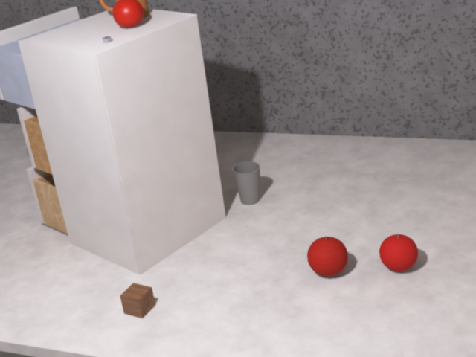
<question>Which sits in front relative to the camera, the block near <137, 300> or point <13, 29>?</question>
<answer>The block near <137, 300></answer>
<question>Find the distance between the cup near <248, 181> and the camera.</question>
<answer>About 1.80 metres</answer>
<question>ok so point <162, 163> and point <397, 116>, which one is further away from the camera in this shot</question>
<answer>Point <397, 116></answer>
